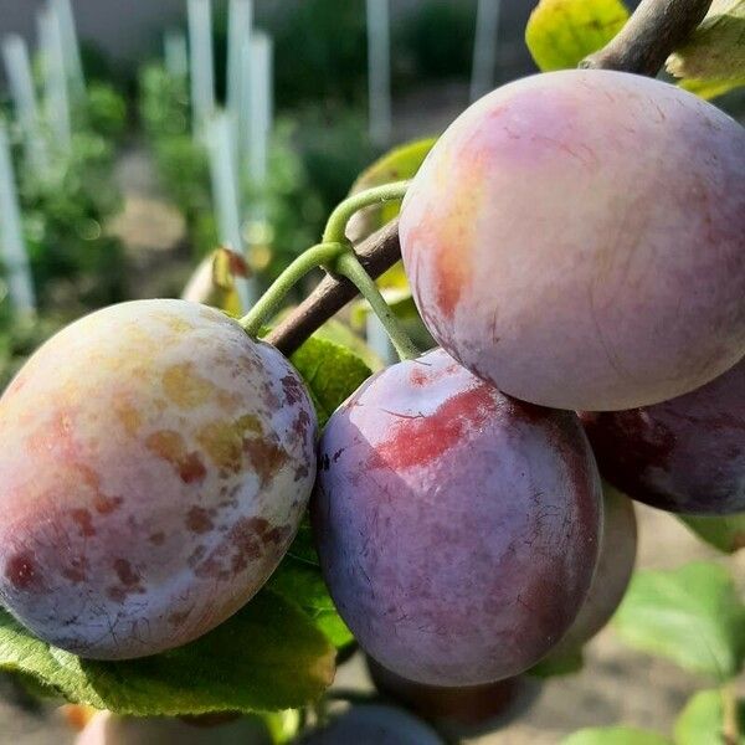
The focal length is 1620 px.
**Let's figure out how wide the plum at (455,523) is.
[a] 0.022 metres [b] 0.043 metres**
[b] 0.043 metres

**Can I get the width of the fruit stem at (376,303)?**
0.002 metres

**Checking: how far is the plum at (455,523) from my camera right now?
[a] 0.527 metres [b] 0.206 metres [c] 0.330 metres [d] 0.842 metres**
[b] 0.206 metres

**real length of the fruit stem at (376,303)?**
0.017 metres

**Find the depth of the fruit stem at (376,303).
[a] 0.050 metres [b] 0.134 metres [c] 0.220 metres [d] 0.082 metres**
[c] 0.220 metres

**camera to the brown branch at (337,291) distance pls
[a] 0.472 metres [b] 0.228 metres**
[b] 0.228 metres

